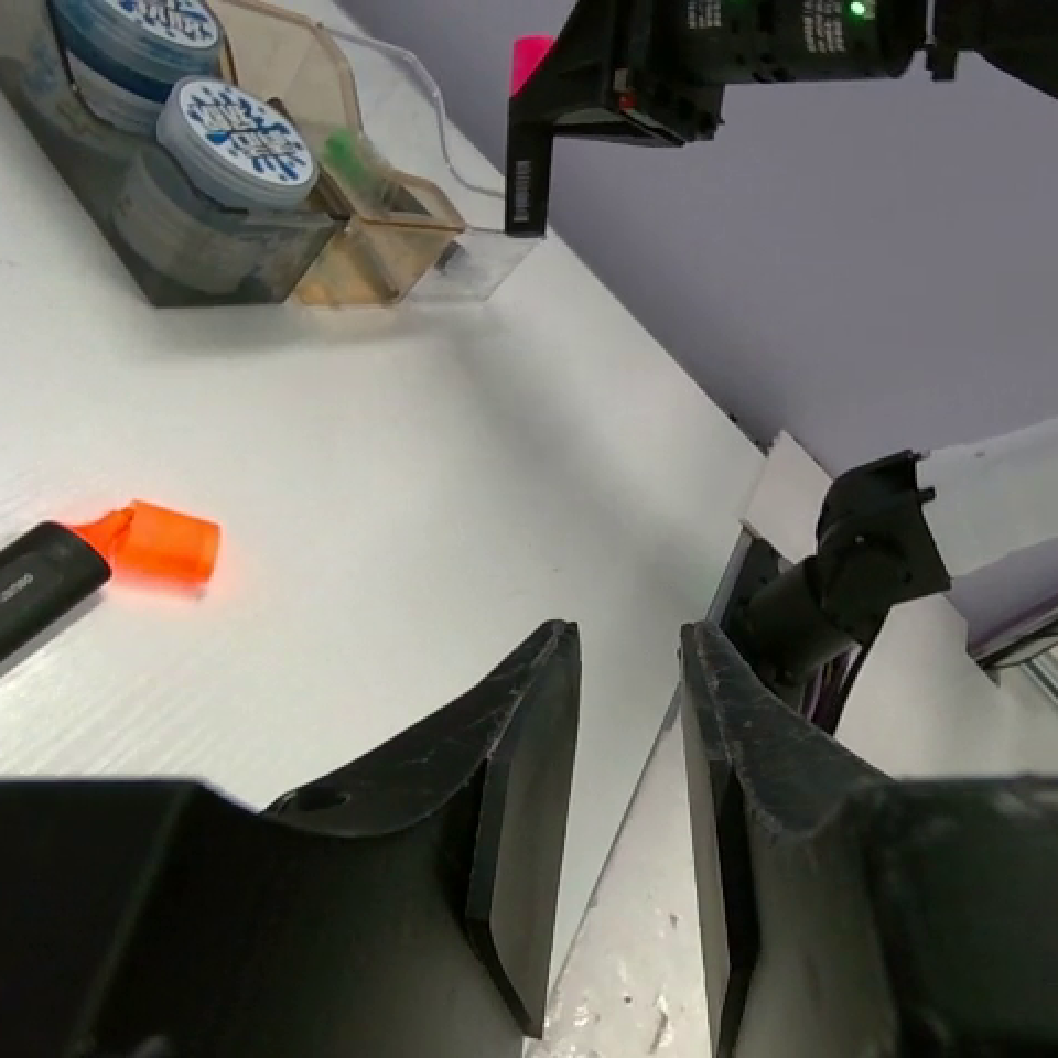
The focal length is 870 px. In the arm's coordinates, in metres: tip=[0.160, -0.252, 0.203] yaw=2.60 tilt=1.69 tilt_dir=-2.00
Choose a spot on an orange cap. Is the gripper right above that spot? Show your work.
Orange cap: pixel (153, 541)
Where the gripper would land: (198, 986)
Error right in the picture ≈ -0.074 m
Error up in the picture ≈ 0.129 m
Picture right, in the arm's axes = (cos(yaw), sin(yaw)) = (cos(2.60), sin(2.60)) = (-0.857, 0.516)
Picture up, in the arm's axes = (-sin(yaw), cos(yaw)) = (-0.516, -0.857)
Move = error right × picture right + error up × picture up = -0.074 × (-0.857, 0.516) + 0.129 × (-0.516, -0.857) = (-0.003, -0.149) m
Goal = tip + move = (0.160, -0.252) + (-0.003, -0.149) = (0.157, -0.401) m
Distance to move = √((-0.003)² + (-0.149)²) = 0.149 m
Lined up (within 0.02 m)? 0.149 ≥ 0.02, so no
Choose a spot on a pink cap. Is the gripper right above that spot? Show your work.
Pink cap: pixel (530, 49)
Where the gripper would land: (198, 986)
Error right in the picture ≈ -0.052 m (as if seen from straight overhead; perspective puts the point's pixel right of the landing spot)
Error up in the picture ≈ 0.406 m
Picture right, in the arm's axes = (cos(yaw), sin(yaw)) = (cos(2.60), sin(2.60)) = (-0.857, 0.516)
Picture up, in the arm's axes = (-sin(yaw), cos(yaw)) = (-0.516, -0.857)
Move = error right × picture right + error up × picture up = -0.052 × (-0.857, 0.516) + 0.406 × (-0.516, -0.857) = (-0.165, -0.375) m
Goal = tip + move = (0.160, -0.252) + (-0.165, -0.375) = (-0.005, -0.627) m
Distance to move = √((-0.165)² + (-0.375)²) = 0.410 m
Lined up (within 0.02 m)? 0.410 ≥ 0.02, so no
